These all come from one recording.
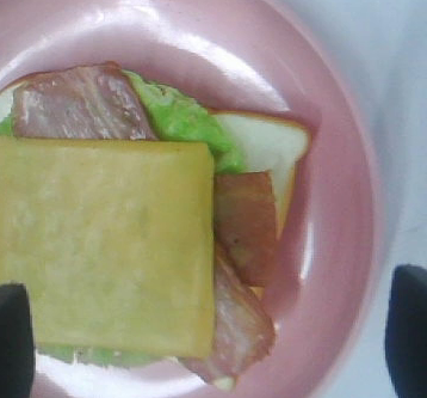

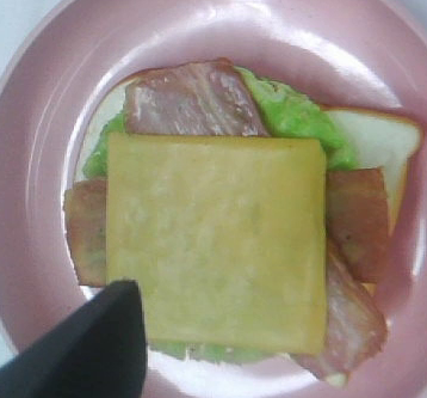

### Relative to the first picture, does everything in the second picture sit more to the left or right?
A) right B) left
A

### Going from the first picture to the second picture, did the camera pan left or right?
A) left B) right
A

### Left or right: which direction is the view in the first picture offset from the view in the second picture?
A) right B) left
A

